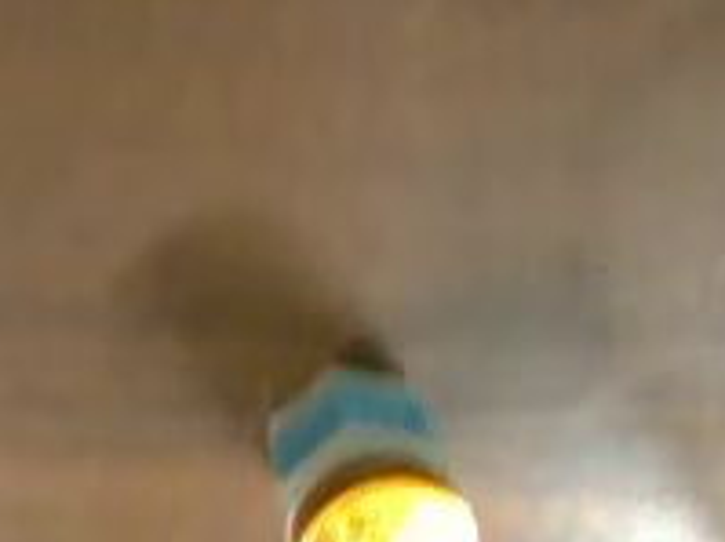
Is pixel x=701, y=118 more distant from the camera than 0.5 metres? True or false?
false
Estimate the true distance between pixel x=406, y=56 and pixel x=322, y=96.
0.021 metres
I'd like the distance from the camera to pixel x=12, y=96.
0.265 metres
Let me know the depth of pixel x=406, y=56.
0.277 metres
